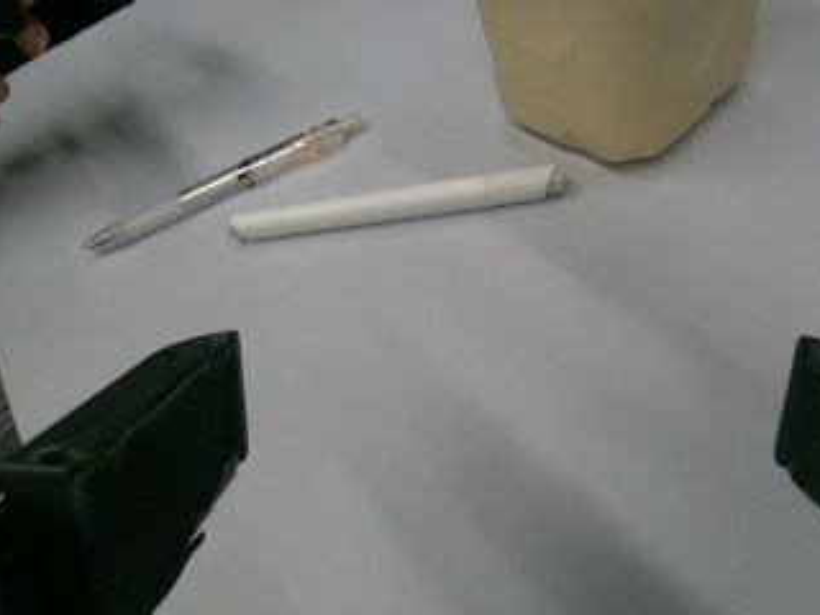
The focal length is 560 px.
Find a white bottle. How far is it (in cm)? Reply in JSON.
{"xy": [618, 70], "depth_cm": 17.4}
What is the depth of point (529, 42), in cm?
19.1
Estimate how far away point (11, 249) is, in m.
0.301
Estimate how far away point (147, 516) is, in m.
0.062
